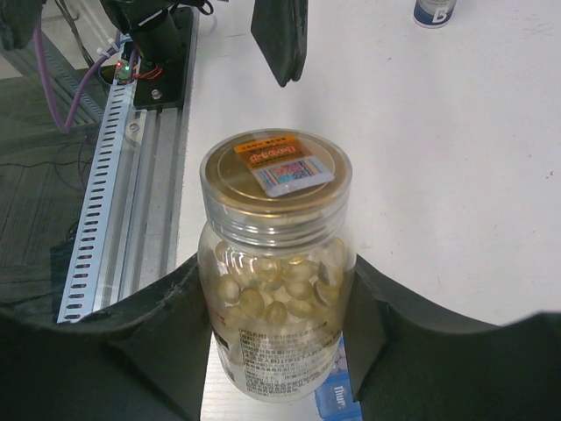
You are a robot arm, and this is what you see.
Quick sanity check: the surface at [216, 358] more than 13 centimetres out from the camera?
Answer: yes
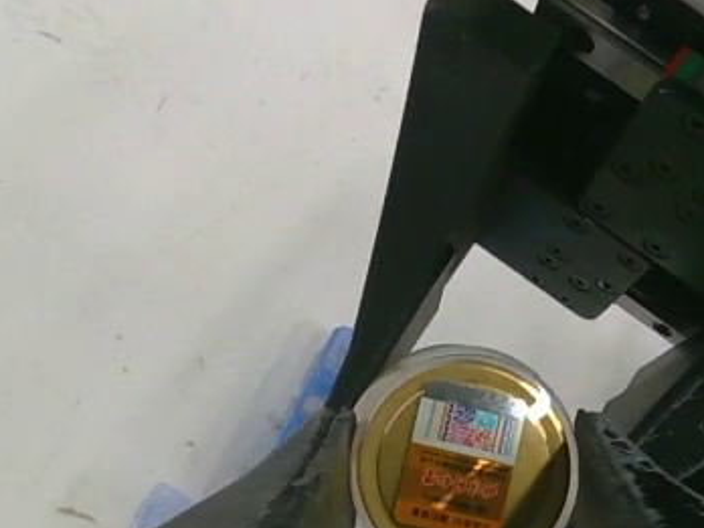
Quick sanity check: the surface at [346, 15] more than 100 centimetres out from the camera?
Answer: no
